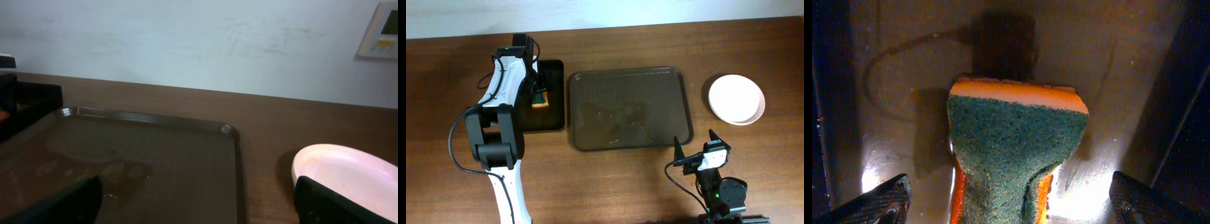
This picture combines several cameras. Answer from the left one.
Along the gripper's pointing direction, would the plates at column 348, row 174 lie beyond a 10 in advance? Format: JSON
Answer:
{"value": false}
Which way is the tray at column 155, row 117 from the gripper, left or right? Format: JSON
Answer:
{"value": "left"}
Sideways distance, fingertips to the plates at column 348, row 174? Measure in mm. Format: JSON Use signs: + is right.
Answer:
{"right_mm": 246}
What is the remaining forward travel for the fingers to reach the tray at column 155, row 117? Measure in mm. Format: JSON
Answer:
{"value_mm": 324}
